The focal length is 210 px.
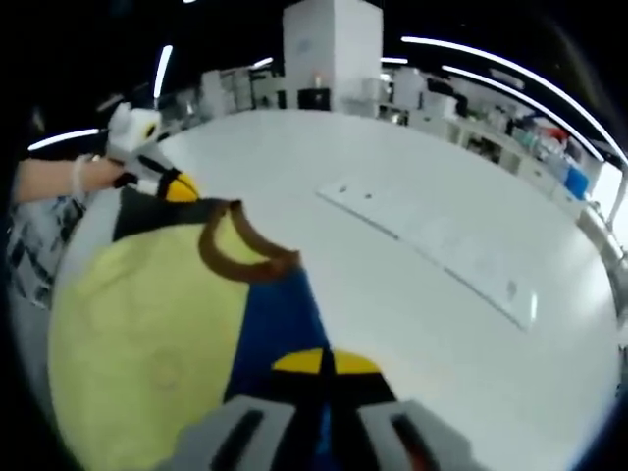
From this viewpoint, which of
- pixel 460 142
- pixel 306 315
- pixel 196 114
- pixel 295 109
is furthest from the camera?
pixel 196 114

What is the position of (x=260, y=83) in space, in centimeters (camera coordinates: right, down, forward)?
(-160.4, -436.9, 378.5)

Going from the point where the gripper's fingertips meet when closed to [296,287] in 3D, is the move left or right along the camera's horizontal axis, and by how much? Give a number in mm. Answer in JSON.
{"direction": "left", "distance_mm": 30}

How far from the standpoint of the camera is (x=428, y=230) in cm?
21.1

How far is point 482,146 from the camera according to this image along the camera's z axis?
285.6 cm

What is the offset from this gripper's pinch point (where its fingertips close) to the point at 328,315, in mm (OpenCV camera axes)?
(-7, -10, 18)

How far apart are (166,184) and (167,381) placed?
10.17 inches

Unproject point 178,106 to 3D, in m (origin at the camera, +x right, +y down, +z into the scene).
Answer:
(-3.600, -3.663, 3.162)

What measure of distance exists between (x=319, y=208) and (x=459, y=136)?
2784 mm

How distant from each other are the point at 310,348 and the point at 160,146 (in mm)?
1322

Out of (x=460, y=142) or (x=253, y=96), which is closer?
(x=460, y=142)

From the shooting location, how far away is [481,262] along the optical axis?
0.576ft

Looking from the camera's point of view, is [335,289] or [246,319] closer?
[246,319]

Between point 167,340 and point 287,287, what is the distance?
11.1cm

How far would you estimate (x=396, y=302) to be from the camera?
0.151 m

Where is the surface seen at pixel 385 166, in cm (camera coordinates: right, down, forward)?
(11.1, -15.5, 33.3)

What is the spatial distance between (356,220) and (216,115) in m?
5.884

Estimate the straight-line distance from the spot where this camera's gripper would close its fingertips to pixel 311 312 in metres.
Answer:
0.025

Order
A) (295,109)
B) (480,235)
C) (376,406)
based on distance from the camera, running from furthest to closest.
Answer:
(295,109) → (480,235) → (376,406)

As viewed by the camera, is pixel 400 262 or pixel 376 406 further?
pixel 400 262

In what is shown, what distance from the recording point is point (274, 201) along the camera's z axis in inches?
9.95

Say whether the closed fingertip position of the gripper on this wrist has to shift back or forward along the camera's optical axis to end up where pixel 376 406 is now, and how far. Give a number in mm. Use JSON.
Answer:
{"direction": "back", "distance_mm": 69}

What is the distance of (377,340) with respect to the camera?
0.131 meters

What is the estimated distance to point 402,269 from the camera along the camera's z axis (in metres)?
0.174

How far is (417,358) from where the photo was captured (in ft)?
0.390

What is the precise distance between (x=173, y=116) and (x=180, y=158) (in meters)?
5.356

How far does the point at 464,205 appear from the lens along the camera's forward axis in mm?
253
